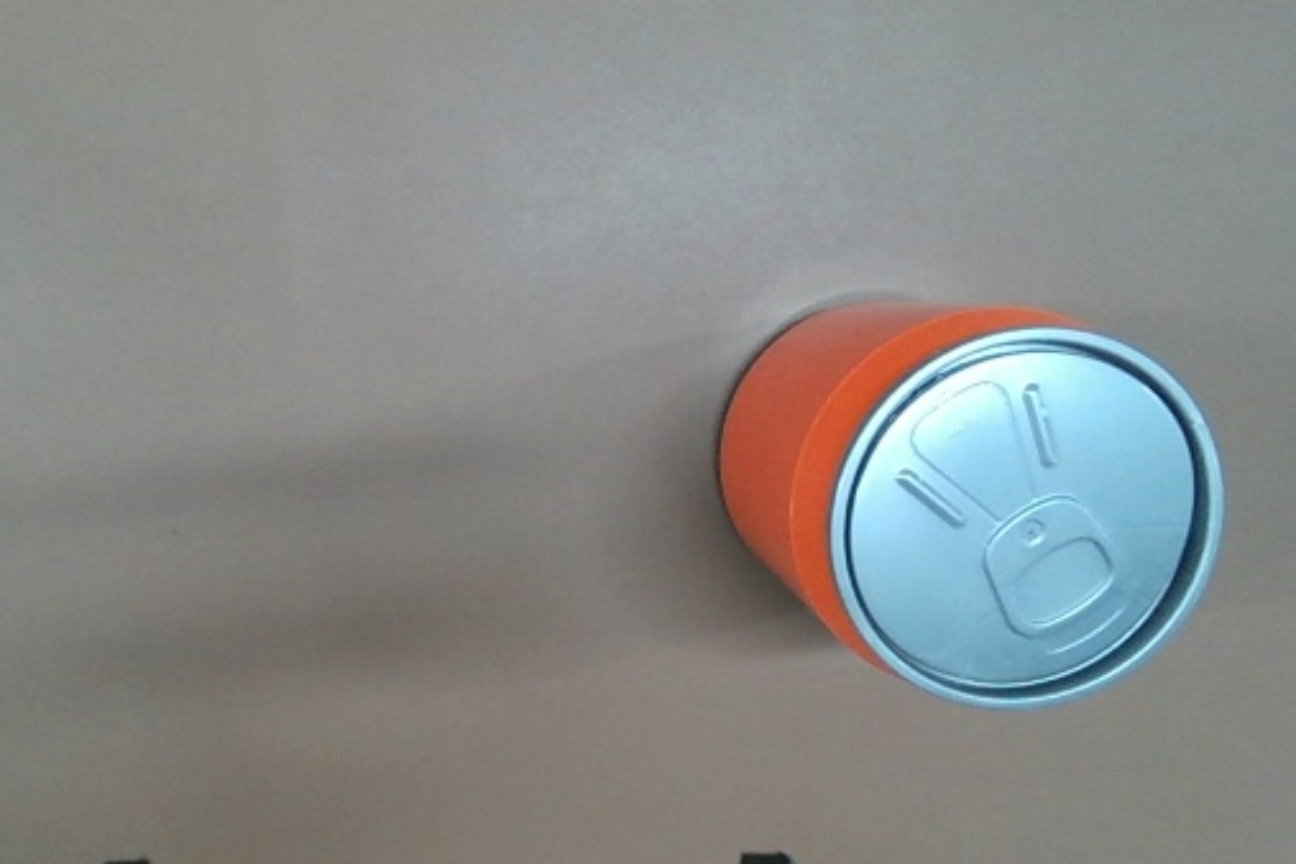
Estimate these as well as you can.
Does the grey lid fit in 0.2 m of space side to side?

Yes

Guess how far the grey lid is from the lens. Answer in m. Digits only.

0.412

